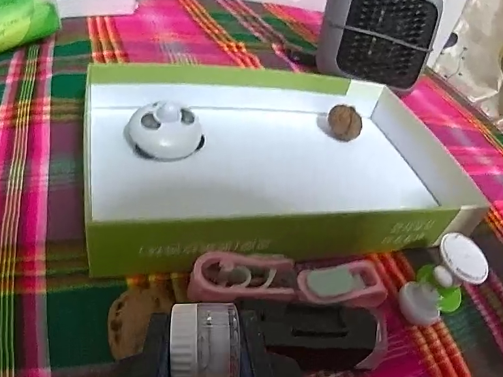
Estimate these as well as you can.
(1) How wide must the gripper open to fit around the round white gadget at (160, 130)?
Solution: 46 mm
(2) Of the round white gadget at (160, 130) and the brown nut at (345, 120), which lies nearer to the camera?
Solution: the round white gadget
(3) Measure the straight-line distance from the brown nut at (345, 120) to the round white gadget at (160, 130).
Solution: 139 mm
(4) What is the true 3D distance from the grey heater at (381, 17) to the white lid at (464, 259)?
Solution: 249 mm
